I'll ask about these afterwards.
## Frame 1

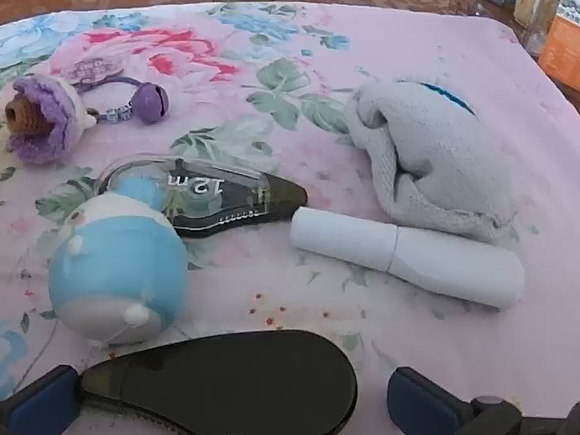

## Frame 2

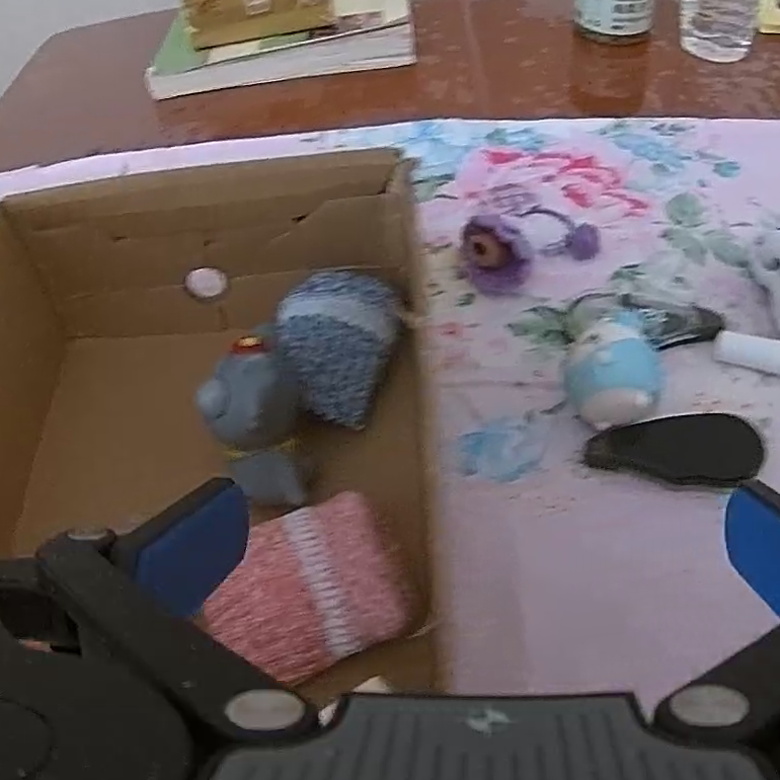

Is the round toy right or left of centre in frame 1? left
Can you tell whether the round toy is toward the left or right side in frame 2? right
